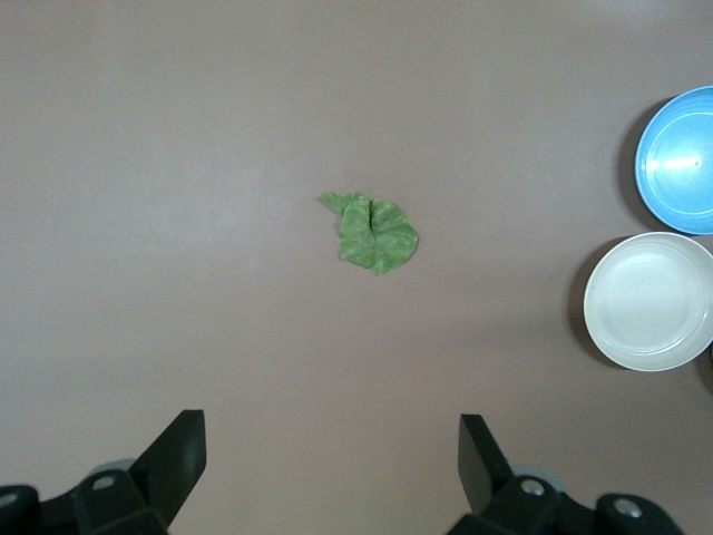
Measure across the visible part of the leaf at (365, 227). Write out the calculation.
True size ≈ 9.6 cm
Opposite edges: (352, 261), (378, 199)
Size in pixels = √((378 − 352)² + (261 − 199)²) = 67 px
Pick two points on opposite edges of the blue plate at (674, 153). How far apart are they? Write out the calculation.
True size ≈ 17.3 cm
Opposite edges: (674, 99), (674, 227)
Size in pixels = 227 − 99 = 128 px
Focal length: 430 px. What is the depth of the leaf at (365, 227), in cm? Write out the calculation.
Distance from the camera = focal length × true size / size in pixels = 430 × 9.6 / 67 = 61.6 cm
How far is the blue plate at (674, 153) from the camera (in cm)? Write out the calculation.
Distance from the camera = focal length × true size / size in pixels = 430 × 17.3 / 128 = 58.1 cm
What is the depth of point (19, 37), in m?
0.611
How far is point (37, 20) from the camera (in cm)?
60.8
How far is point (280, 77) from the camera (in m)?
0.608
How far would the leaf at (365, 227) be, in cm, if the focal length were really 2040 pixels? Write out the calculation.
Distance from the camera = focal length × true size / size in pixels = 2040 × 9.6 / 67 = 292.3 cm
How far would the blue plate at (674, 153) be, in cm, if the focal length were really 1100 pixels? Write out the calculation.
Distance from the camera = focal length × true size / size in pixels = 1100 × 17.3 / 128 = 148.7 cm
